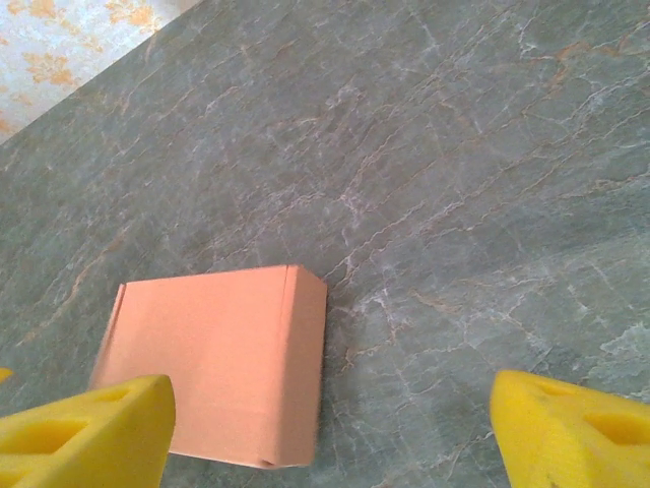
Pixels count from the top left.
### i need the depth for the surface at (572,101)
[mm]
217 mm

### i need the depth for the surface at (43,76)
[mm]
486 mm

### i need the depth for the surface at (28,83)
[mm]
492 mm

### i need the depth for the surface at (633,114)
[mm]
201 mm

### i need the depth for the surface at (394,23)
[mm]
292 mm

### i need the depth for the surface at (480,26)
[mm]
257 mm

